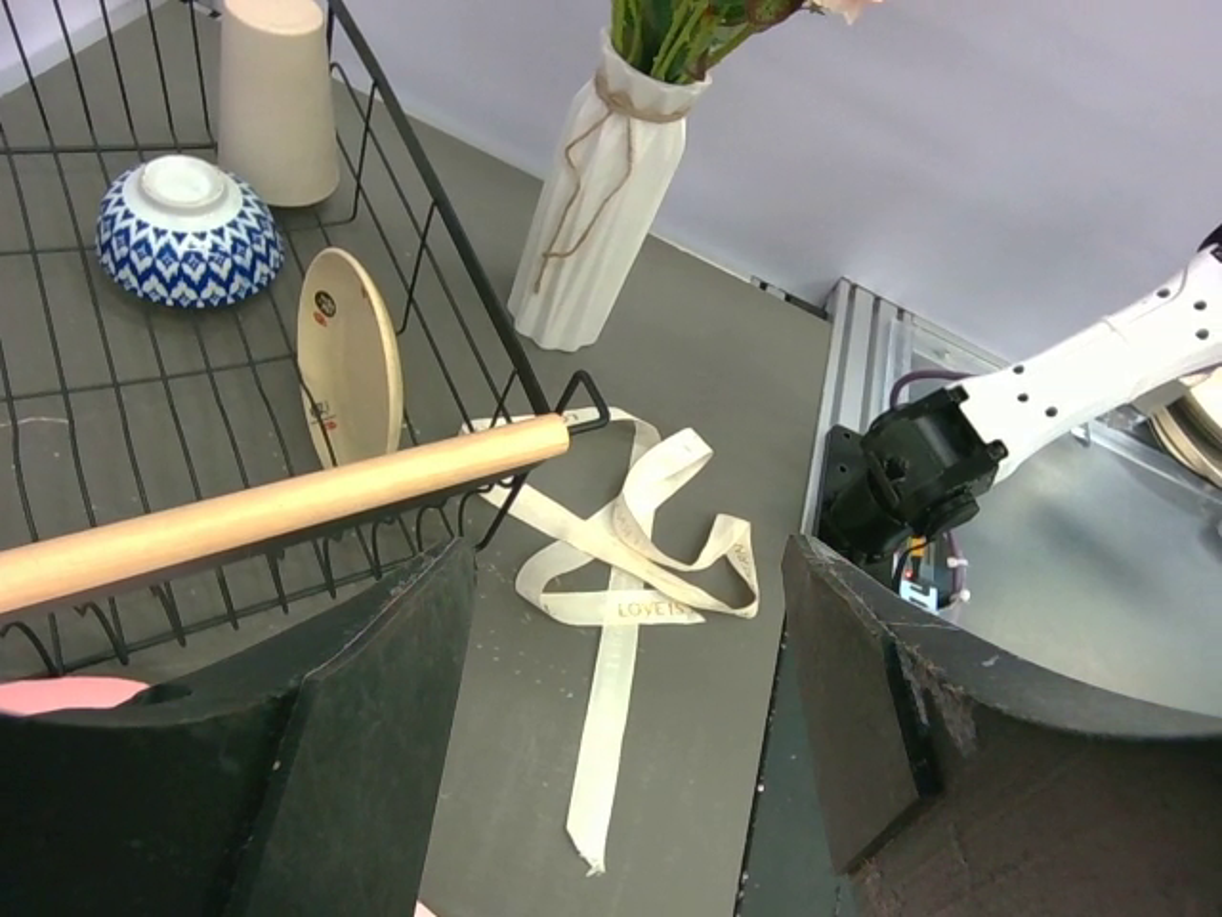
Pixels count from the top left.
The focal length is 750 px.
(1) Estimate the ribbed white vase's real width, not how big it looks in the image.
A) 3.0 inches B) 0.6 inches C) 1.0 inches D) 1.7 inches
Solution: A)
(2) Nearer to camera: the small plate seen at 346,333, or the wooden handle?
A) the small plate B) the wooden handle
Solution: B)
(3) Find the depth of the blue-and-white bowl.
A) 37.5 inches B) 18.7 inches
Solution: B)
